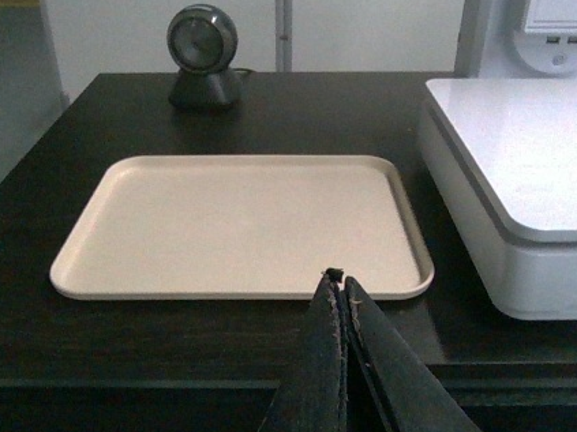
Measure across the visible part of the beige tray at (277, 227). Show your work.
True size: about 30.1 cm
Opposite edges: (75, 227), (416, 227)
Apparent size = 416 - 75 = 341 px
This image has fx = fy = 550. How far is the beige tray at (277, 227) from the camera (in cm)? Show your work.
Distance = focal length * true size / apparent size = 550 * 30.1 / 341 = 48.5 cm
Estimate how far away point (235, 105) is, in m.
0.752
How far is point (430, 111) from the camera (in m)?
0.553
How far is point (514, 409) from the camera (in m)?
0.371
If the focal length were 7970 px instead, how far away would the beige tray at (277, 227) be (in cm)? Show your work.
Distance = focal length * true size / apparent size = 7970 * 30.1 / 341 = 703.5 cm
